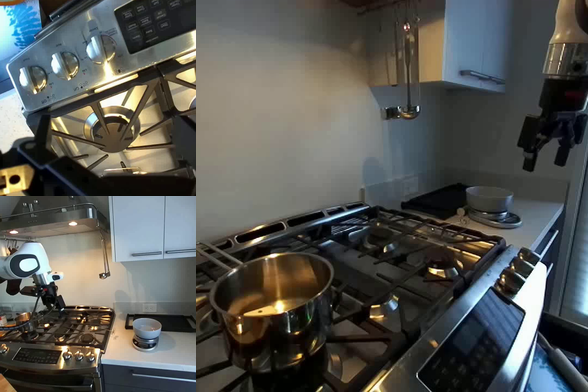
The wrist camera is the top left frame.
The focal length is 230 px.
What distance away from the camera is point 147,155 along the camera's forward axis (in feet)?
1.863

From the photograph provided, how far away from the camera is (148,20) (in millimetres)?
406

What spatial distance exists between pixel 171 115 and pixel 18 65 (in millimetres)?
321

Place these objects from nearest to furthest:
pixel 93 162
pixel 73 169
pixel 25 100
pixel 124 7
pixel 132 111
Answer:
pixel 73 169 < pixel 124 7 < pixel 25 100 < pixel 132 111 < pixel 93 162

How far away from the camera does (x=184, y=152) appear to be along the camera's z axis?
154 millimetres

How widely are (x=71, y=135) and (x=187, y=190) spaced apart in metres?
0.415

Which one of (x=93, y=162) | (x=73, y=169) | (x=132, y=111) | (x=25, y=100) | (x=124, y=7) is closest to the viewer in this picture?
(x=73, y=169)

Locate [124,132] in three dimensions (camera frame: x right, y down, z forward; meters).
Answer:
(0.057, 0.077, 0.510)

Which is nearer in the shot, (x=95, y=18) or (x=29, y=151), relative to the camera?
(x=29, y=151)

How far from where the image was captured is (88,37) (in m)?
0.410

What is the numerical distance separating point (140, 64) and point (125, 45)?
4.5cm

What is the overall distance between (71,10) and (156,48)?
169 millimetres

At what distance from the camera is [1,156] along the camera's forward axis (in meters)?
0.103

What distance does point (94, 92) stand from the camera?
441mm

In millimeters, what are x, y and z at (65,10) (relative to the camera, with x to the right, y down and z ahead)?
(-65, -173, 440)

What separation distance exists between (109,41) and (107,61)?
0.116 feet

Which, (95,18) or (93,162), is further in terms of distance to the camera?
(93,162)

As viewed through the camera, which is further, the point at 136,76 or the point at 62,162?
the point at 136,76

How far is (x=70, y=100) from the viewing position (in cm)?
44.7

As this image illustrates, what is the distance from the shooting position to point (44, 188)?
95 millimetres

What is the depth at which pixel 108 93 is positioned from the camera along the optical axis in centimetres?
43.2

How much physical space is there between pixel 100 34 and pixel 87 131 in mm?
237

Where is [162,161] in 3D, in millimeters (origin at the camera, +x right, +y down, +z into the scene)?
(155, 157, 580)
